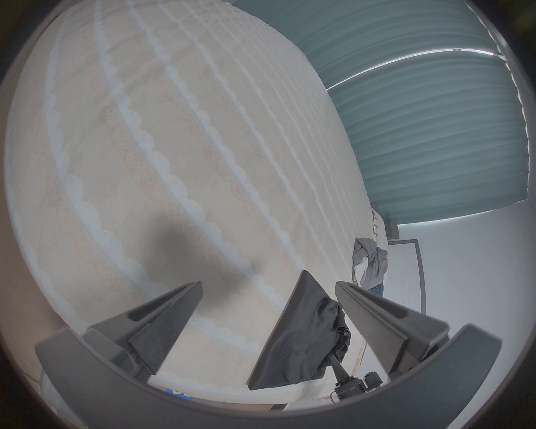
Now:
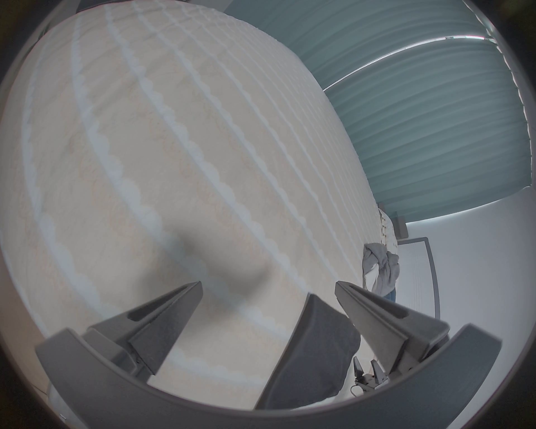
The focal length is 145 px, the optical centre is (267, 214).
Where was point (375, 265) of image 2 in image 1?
[365, 258]
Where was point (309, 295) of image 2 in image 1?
[302, 271]
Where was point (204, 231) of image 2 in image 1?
[221, 203]
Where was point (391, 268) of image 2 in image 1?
[379, 262]
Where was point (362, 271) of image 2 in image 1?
[352, 262]
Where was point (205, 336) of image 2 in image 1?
[215, 296]
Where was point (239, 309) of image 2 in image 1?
[245, 275]
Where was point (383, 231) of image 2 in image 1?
[374, 230]
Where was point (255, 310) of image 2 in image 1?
[258, 278]
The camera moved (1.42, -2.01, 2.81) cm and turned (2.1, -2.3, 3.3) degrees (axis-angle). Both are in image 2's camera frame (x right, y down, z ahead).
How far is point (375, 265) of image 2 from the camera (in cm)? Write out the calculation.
Match in image 1: (365, 258)
Lens distortion: too large to triangulate
Estimated depth ~ 45.7 cm
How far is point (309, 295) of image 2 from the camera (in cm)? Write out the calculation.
Match in image 1: (302, 271)
Lens distortion: too large to triangulate
Estimated depth ~ 21.6 cm
